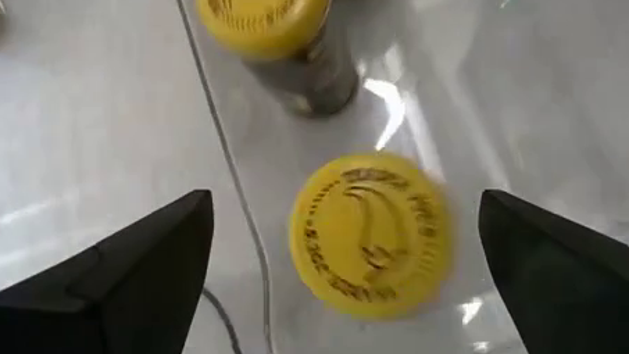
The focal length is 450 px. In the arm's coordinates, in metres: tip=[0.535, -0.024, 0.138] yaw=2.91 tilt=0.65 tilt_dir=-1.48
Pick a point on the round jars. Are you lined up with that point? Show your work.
Round jars: pixel (370, 233)
Spot straight below the gripper: (364, 220)
Error right in the image ~ 0.001 m
Error up in the image ~ -0.004 m
Image right, in the arm's axes = (cos(yaw), sin(yaw)) = (cos(2.91), sin(2.91)) = (-0.973, 0.230)
Image up, in the arm's axes = (-sin(yaw), cos(yaw)) = (-0.230, -0.973)
Move = error right * image right + error up * image up = 0.001 * (-0.973, 0.230) + (-0.004) * (-0.230, -0.973) = (0.000, 0.004) m
Goal = tip + move = (0.535, -0.024) + (0.000, 0.004) = (0.535, -0.020) m
Length of the move = sqrt(0.000**2 + 0.004**2) = 0.004 m
Lined up (within 0.02 m)? 0.004 < 0.02, so yes
